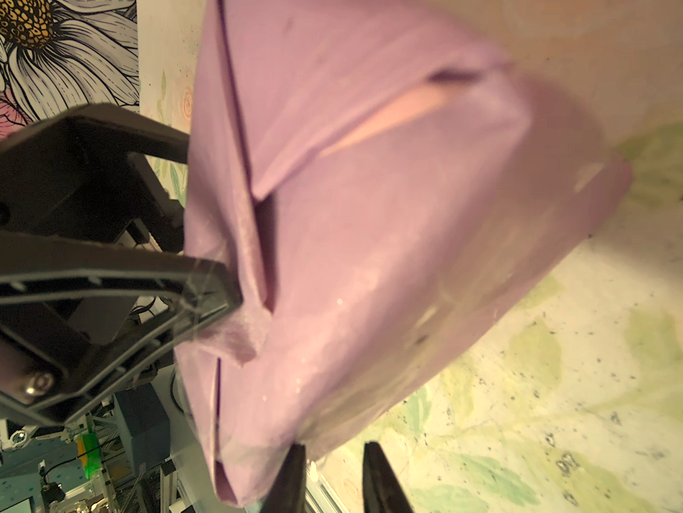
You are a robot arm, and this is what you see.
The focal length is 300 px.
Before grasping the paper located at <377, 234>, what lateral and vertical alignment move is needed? 7 mm to the right and 73 mm up to line up with the paper located at <377, 234>.
